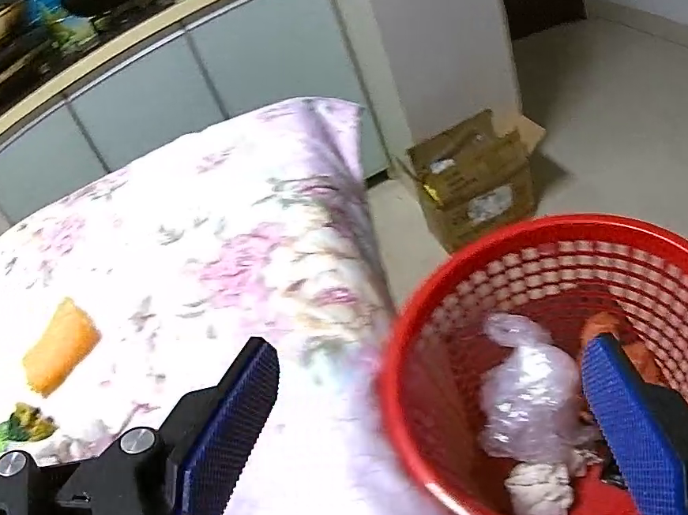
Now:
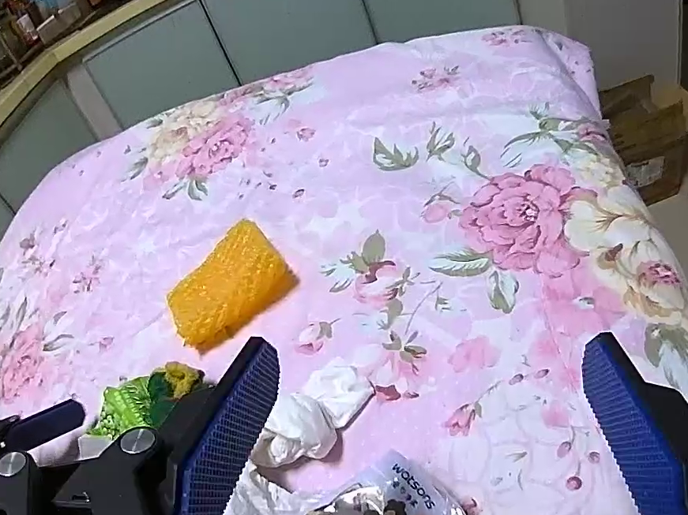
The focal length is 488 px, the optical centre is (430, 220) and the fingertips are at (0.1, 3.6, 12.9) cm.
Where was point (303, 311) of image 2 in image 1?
[103, 357]
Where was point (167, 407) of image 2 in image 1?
[16, 433]
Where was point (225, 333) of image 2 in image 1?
[57, 380]
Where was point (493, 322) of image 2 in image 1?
[205, 348]
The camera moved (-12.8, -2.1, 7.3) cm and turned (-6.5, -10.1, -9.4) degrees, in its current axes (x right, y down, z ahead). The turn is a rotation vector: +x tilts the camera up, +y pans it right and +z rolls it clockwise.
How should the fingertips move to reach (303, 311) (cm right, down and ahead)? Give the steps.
Match in image 1: (103, 357)
Lens distortion: too large to triangulate
Depth by eye: about 26.5 cm
Right of the camera: about -7.2 cm
Down from the camera: about 5.1 cm
Offset = (right, down, depth) - fingertips = (-7.2, 5.1, 26.5) - (0.1, 3.6, 12.9) = (-7.3, 1.5, 13.6) cm
Between the fingers? no
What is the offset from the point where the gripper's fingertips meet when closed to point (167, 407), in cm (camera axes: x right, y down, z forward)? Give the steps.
Match in image 1: (16, 433)
Lens distortion: too large to triangulate
Depth by eye: about 20.8 cm
Right of the camera: about -13.4 cm
Down from the camera: about 9.5 cm
Offset = (right, down, depth) - fingertips = (-13.4, 9.5, 20.8) - (0.1, 3.6, 12.9) = (-13.5, 5.9, 7.9) cm
Between the fingers? no
